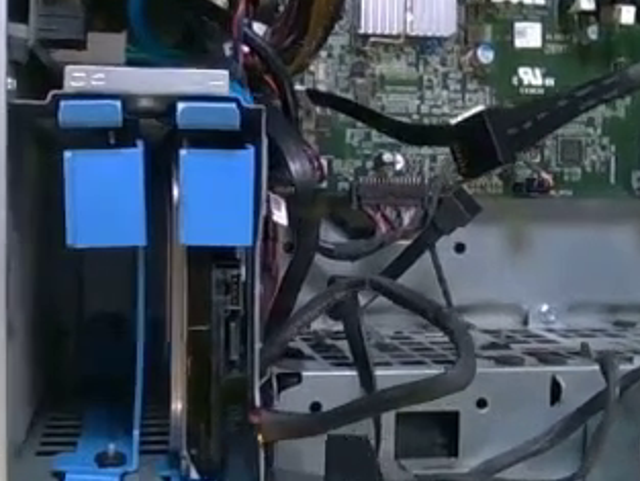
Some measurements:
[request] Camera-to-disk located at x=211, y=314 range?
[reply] About 8.8 inches.
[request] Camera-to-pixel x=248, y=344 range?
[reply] About 9.1 inches.
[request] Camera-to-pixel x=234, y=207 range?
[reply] About 8.6 inches.
